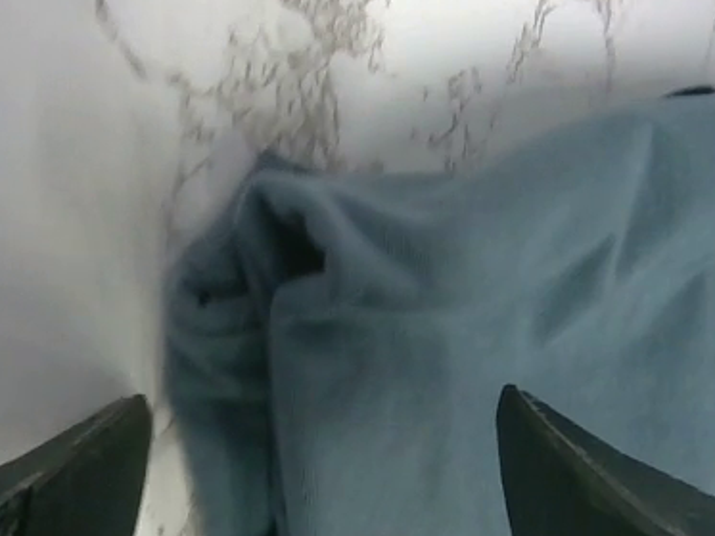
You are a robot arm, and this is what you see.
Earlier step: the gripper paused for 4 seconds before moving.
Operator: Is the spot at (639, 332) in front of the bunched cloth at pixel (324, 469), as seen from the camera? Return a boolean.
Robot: false
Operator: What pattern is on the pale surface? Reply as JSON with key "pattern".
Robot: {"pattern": "marble-like veins"}
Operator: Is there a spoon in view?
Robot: No, there is no spoon in view.
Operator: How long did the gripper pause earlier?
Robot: 4 seconds
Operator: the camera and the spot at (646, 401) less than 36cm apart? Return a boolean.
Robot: true
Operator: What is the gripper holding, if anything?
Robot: Nothing clearly held
